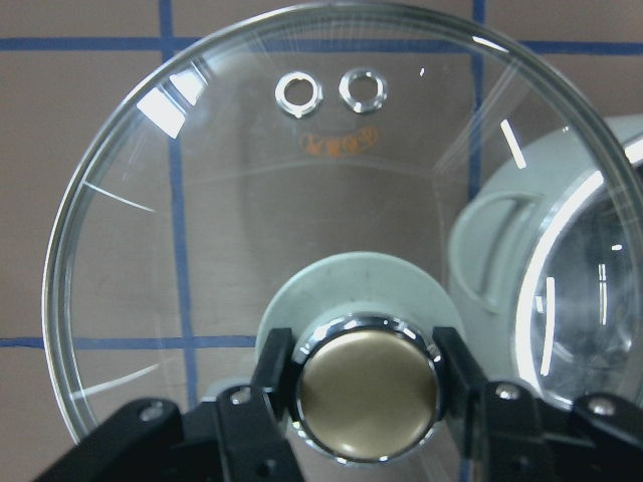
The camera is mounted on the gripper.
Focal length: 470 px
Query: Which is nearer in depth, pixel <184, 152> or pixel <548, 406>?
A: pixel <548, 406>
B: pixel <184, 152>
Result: A
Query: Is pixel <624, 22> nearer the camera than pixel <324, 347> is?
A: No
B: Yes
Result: A
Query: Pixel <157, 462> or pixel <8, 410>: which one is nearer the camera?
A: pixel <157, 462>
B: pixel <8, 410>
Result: A
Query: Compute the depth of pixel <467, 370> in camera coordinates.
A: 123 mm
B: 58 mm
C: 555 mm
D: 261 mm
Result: A
